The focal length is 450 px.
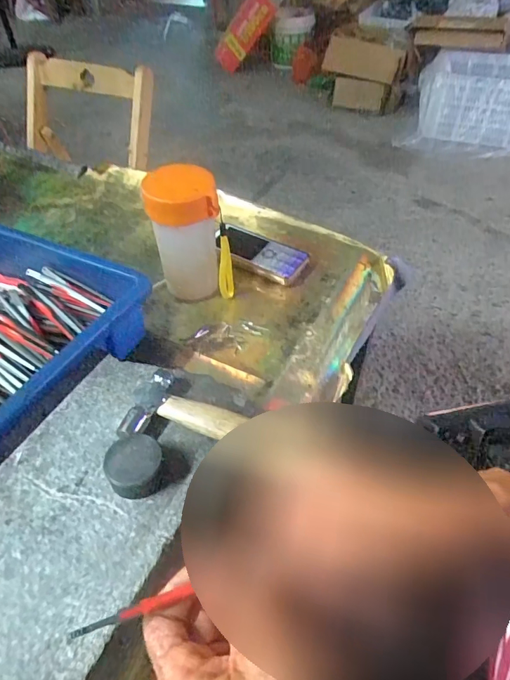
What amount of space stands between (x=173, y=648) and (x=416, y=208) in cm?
164.0

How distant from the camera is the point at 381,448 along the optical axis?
254 millimetres

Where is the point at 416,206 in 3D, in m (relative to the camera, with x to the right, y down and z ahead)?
(0.576, -0.473, 1.614)

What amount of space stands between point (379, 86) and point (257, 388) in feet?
6.828

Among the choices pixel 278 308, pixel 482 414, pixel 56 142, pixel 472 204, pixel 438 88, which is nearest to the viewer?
pixel 482 414

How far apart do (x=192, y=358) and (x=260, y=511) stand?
22.6 cm

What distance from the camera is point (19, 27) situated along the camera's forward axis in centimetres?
221.2

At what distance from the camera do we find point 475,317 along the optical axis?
1244 millimetres

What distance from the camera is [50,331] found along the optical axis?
16.28 inches

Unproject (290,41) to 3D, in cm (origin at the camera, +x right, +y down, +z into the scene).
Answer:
(17.5, -147.7, 224.2)

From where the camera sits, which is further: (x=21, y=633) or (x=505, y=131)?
(x=505, y=131)

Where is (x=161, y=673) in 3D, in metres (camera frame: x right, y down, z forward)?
(-0.042, 0.150, 0.205)

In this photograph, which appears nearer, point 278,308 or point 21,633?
point 21,633

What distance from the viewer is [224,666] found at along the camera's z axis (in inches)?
8.14

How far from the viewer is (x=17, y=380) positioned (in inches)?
14.53

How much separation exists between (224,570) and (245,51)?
2.651 m

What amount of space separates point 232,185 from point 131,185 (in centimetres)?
103.3

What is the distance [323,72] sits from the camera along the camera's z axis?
2.182 metres

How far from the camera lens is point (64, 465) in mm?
313

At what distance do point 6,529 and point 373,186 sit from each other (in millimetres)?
1684

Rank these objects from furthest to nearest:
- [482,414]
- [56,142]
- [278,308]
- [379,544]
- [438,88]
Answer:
[438,88] > [56,142] > [278,308] > [482,414] > [379,544]

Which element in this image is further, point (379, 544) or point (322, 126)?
point (322, 126)

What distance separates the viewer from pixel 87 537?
28.0 cm
